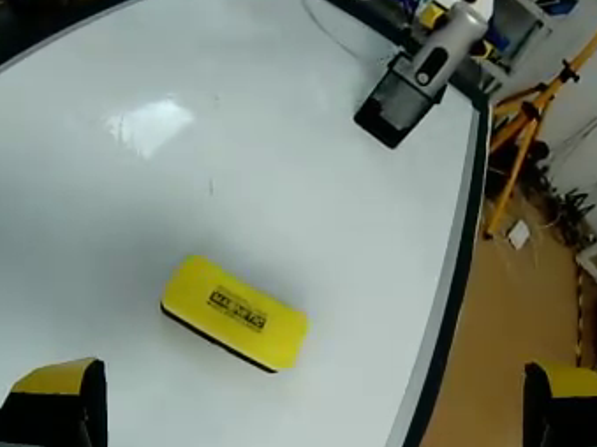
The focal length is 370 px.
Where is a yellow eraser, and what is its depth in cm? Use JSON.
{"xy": [238, 317], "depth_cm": 26.1}
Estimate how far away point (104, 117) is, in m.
0.334
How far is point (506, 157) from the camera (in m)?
1.929
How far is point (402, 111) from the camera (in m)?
0.463
